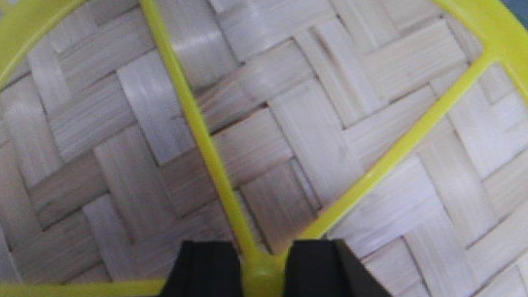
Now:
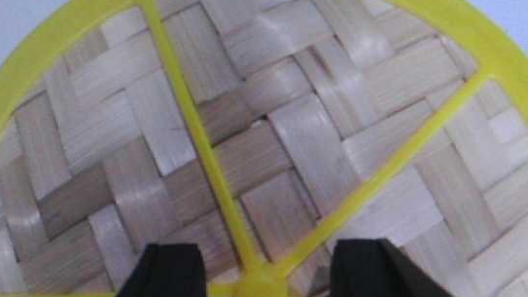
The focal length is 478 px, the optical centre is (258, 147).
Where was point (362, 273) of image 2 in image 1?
on the gripper
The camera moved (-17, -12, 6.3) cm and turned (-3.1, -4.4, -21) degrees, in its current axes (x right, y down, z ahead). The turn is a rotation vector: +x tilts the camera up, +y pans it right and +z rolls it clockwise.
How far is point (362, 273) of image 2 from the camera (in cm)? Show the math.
Same point in image 1: it moves with the camera, so can't triangulate
Estimated depth ≈ 9.7 cm
